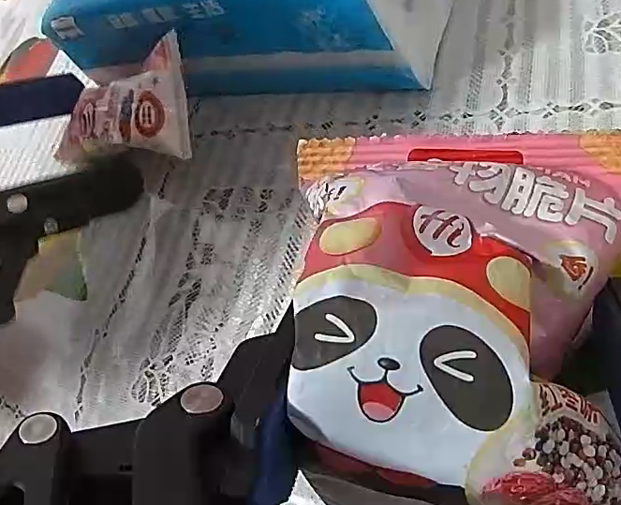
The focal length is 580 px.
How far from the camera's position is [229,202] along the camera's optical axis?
0.19 metres

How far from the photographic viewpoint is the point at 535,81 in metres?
0.15

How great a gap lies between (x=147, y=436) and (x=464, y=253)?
0.06m

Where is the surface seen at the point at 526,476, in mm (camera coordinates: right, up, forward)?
(28, -33, 73)

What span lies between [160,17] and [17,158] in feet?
0.51

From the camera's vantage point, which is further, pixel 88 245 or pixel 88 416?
pixel 88 245

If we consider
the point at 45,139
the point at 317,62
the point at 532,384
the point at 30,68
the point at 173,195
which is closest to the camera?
the point at 532,384

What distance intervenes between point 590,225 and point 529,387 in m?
0.04

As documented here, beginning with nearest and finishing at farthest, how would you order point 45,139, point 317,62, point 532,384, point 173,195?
point 532,384 → point 317,62 → point 173,195 → point 45,139

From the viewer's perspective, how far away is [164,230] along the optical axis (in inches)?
7.79

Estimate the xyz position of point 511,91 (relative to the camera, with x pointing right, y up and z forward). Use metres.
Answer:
(0.058, 0.046, 0.155)

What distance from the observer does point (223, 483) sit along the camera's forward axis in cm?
7.6

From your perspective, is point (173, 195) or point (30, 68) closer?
point (173, 195)

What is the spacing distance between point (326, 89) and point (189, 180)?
5.8 cm

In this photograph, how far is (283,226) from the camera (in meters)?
0.17

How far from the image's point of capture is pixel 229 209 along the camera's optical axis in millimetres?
187

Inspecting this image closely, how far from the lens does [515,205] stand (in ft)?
0.32

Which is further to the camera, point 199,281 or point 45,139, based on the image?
point 45,139

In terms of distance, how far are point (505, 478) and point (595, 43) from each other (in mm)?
133

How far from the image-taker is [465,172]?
101 millimetres

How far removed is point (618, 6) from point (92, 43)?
189 millimetres

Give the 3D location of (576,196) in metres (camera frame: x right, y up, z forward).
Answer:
(0.048, 0.009, 0.096)

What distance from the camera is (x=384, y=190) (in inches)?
3.76
